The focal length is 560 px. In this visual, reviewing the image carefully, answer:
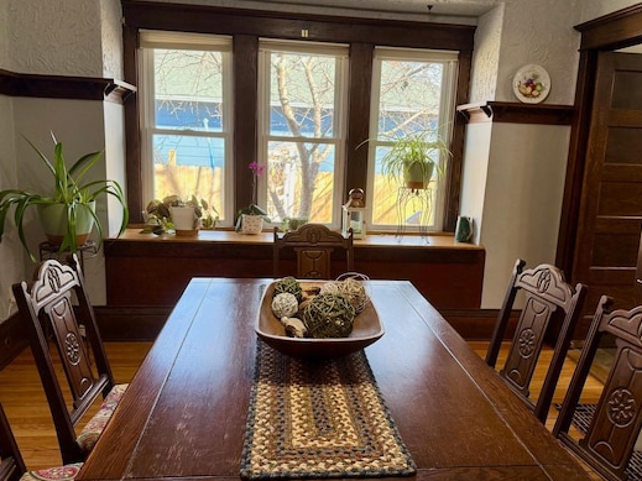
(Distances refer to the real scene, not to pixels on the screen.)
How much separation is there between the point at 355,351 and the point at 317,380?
0.47ft

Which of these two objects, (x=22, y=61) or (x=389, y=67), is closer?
(x=22, y=61)

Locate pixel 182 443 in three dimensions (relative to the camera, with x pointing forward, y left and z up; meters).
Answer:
(1.11, 0.28, -0.40)

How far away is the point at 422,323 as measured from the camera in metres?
1.90

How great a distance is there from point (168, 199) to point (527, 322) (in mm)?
2641

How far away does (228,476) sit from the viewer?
100cm

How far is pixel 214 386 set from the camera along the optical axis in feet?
4.48

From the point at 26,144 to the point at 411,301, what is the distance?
2578mm

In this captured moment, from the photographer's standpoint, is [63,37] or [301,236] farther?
[63,37]

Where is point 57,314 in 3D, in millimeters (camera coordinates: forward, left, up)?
(1705, 789, -223)

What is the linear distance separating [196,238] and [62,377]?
3.72ft

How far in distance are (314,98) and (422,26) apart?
882mm

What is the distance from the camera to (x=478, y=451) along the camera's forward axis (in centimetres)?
110

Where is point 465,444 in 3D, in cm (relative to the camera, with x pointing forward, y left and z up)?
(112, -30, -42)

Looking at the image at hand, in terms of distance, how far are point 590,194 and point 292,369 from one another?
114 inches

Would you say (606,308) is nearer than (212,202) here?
Yes

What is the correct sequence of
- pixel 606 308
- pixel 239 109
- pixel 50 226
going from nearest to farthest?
pixel 606 308
pixel 50 226
pixel 239 109

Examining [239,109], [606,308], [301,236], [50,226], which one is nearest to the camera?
[606,308]

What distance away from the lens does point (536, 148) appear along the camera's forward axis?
3.69m

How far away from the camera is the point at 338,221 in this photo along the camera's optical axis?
13.7 feet

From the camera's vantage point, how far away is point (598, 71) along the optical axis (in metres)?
3.49

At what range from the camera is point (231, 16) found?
3.77 metres

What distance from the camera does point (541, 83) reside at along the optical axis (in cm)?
358
